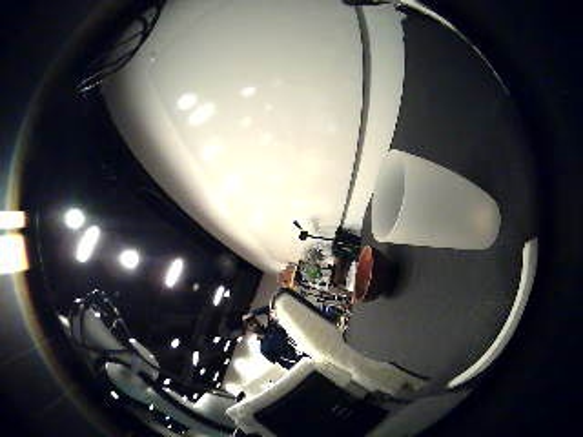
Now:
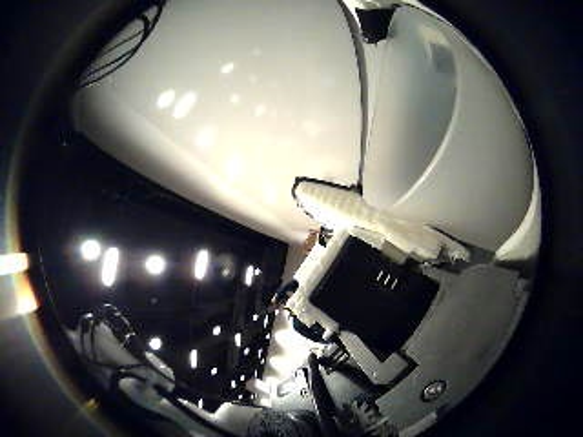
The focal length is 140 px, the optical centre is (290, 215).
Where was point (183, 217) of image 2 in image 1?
[166, 220]
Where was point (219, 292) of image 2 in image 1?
[185, 305]
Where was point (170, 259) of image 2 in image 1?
[145, 257]
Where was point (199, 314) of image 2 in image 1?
[160, 322]
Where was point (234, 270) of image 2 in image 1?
[204, 286]
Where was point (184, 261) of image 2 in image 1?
[159, 263]
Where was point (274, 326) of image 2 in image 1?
[234, 353]
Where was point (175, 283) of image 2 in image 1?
[145, 283]
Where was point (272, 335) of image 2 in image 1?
[231, 362]
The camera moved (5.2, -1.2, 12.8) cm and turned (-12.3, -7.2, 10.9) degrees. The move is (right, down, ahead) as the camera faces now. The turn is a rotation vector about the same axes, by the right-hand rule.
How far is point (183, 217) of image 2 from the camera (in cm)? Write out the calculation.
Match in image 1: (166, 220)
Lens distortion: too large to triangulate
Depth ≈ 307.2 cm
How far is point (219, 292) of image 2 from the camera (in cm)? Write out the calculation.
Match in image 1: (185, 305)
Lens distortion: too large to triangulate
Depth ≈ 377.0 cm
